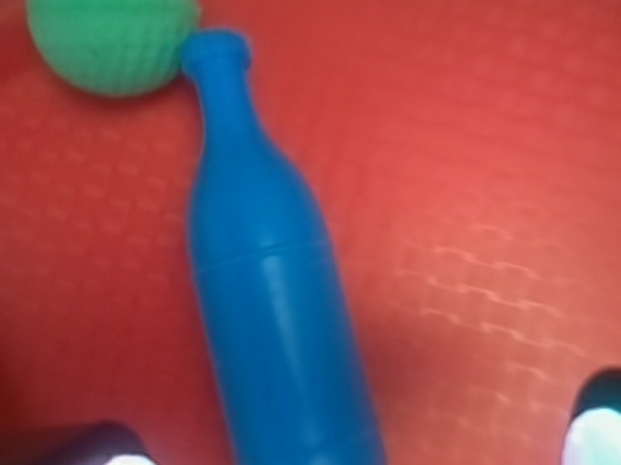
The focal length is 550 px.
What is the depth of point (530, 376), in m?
0.142
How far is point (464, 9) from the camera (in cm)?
15.3
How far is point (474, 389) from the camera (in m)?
0.141
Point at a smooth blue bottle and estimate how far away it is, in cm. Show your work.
Position in the image: (304, 432)
Edge pixels: (198, 289), (332, 256)
Apparent span = sqrt((332 - 198)^2 + (289 - 256)^2) = 138 px
Physical span: about 2.9 cm
Depth = focal length * physical span / apparent span = 550 * 2.9 / 138 = 11.6 cm
